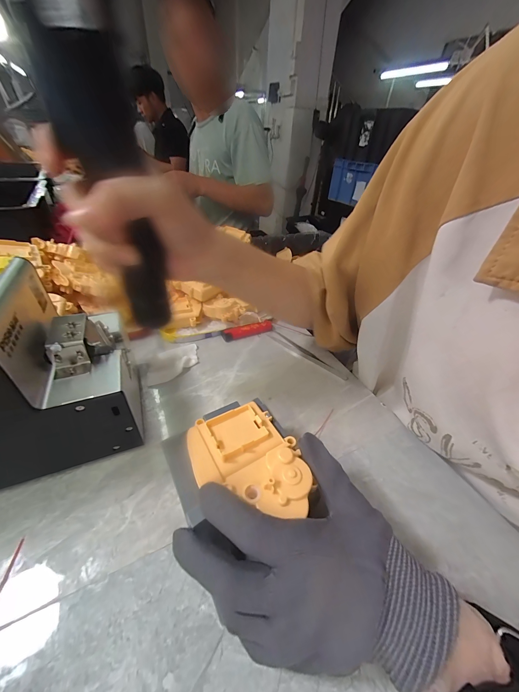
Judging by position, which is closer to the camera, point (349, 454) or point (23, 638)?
point (23, 638)

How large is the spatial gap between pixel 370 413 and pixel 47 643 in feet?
1.013

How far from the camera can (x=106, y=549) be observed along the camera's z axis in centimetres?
19.2

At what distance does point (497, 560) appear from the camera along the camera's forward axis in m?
0.198

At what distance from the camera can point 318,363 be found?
14.15 inches

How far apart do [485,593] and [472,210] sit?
25.9cm

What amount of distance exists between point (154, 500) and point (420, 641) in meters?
0.191

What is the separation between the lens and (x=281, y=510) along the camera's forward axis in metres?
0.163

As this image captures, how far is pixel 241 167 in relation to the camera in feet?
3.113

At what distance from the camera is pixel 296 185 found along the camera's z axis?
7.620 ft

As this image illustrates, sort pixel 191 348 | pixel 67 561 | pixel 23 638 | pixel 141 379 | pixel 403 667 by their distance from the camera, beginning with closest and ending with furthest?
pixel 403 667 → pixel 23 638 → pixel 67 561 → pixel 141 379 → pixel 191 348

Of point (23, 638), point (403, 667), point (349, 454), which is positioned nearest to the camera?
point (403, 667)

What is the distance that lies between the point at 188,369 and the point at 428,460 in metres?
0.282

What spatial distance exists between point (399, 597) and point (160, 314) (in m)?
0.235

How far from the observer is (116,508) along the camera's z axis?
21.2 cm

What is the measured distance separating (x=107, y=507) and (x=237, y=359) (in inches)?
8.18

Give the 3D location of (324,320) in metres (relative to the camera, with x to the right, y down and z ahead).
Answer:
(0.079, -0.030, 0.318)

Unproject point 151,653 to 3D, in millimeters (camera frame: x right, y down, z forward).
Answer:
(-64, 182, 155)

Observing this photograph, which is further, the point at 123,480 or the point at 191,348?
the point at 191,348

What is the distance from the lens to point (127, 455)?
0.247 m

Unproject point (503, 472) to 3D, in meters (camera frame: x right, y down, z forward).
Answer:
(0.177, 0.092, 0.190)

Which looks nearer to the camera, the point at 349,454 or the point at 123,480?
the point at 123,480

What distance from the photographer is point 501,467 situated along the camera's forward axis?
190mm
